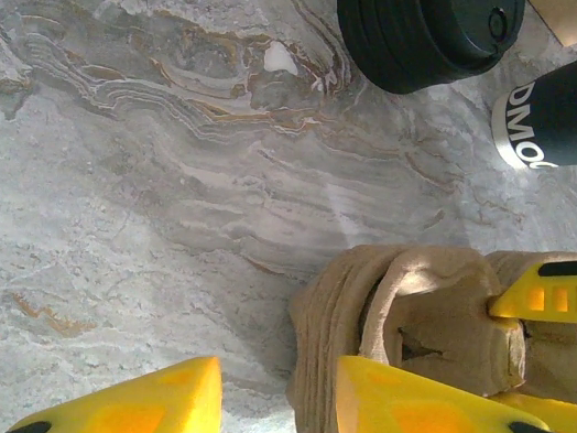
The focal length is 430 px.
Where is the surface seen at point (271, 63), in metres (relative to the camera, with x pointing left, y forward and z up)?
(0.009, 0.233, 0.083)

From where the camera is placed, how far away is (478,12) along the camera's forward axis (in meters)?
0.229

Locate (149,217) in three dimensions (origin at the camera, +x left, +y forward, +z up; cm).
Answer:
(6.2, 19.1, 0.0)

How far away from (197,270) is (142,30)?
11.4 cm

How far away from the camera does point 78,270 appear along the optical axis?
0.173 meters

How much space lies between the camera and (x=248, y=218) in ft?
0.715

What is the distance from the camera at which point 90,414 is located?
0.065 metres

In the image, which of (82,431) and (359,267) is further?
(359,267)

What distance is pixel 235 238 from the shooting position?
21.3cm

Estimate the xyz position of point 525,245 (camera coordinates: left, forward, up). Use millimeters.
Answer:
(-193, 357, -23)

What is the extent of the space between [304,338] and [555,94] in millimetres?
247

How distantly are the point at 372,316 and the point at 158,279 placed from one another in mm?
95

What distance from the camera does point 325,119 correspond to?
25.1 centimetres

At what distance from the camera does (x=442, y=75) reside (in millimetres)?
248

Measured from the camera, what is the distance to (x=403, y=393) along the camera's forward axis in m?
0.072

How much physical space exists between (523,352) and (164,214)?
0.190 metres

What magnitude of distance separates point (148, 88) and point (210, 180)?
0.166 ft

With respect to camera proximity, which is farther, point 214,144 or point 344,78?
point 344,78

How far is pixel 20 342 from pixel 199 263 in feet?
0.258

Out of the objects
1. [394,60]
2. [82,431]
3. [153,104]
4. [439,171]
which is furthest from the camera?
[439,171]

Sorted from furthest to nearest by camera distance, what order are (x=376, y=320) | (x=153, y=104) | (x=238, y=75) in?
(x=238, y=75) → (x=153, y=104) → (x=376, y=320)

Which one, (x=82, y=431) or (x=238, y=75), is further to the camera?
(x=238, y=75)

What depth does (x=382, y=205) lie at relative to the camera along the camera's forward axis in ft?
0.887
